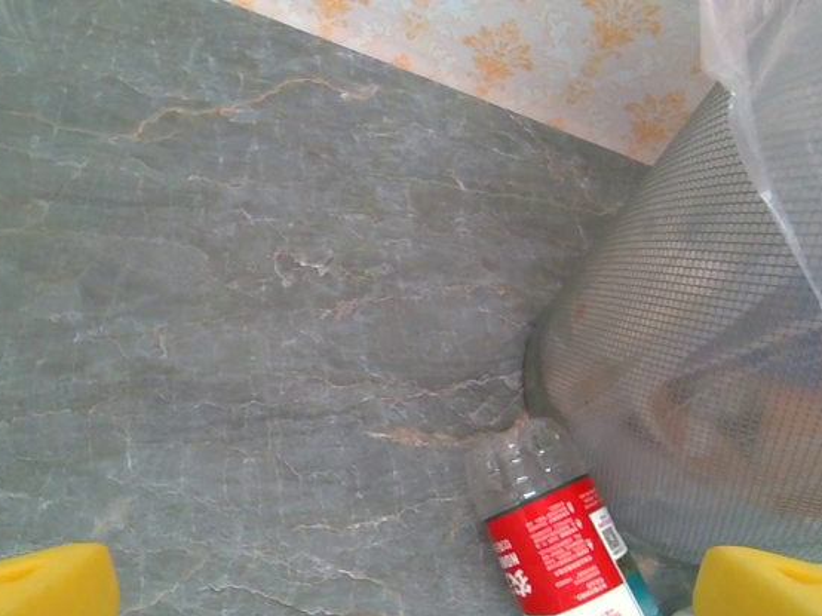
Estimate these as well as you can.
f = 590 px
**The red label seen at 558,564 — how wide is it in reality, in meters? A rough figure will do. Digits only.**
0.05

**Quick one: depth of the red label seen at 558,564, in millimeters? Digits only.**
281

